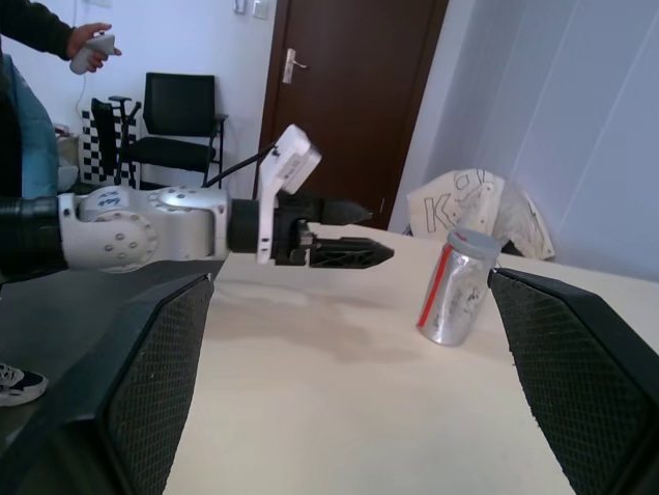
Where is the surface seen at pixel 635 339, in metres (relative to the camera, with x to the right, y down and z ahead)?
(0.051, 0.015, 0.068)

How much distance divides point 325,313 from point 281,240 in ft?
0.337

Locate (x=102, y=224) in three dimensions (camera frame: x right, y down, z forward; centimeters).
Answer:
(-16.6, -1.7, 29.3)

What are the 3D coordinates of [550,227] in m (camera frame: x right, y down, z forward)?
(0.612, -0.055, 1.139)

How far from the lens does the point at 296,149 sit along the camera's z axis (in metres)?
0.316

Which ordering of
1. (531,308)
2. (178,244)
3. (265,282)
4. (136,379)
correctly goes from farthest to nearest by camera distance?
(265,282)
(178,244)
(531,308)
(136,379)

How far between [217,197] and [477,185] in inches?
46.74

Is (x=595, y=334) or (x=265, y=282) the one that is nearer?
(x=595, y=334)

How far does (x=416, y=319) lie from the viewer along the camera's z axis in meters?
0.435

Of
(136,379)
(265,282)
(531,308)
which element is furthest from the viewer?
(265,282)

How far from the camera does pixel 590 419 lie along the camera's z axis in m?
0.068

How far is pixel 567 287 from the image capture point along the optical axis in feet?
0.269

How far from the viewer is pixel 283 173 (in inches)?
12.82

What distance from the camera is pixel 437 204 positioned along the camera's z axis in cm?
146.8

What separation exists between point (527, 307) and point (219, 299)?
13.42 inches

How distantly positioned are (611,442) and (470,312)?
13.62 inches

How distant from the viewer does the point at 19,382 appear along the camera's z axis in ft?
3.719

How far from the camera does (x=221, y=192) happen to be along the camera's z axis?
0.337m

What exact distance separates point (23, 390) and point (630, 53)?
5.880 feet

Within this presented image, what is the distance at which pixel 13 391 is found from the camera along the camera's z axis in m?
1.110

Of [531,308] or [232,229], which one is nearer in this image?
[531,308]

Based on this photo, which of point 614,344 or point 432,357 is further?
point 432,357
